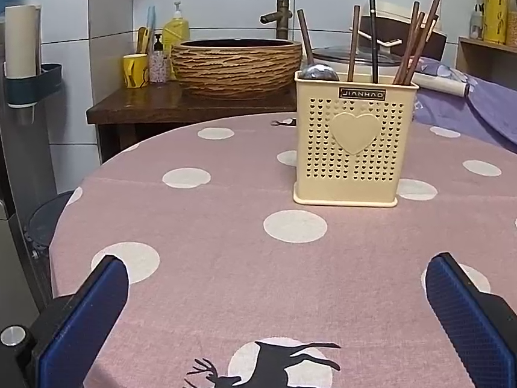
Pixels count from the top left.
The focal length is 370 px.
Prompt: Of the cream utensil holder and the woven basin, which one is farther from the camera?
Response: the woven basin

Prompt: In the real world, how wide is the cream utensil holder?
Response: approx. 13.1 centimeters

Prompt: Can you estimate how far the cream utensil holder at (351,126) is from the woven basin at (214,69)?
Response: approx. 58.2 centimeters

